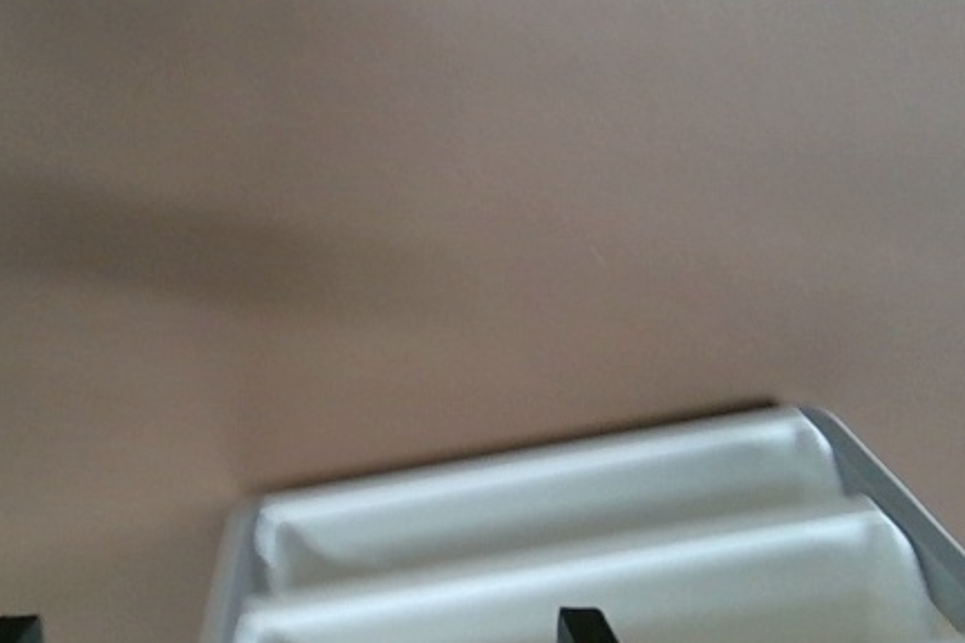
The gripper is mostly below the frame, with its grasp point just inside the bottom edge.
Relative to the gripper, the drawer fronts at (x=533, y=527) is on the right.
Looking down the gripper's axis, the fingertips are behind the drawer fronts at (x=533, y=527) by 225 mm.
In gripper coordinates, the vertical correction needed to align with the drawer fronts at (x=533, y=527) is 60 mm down.
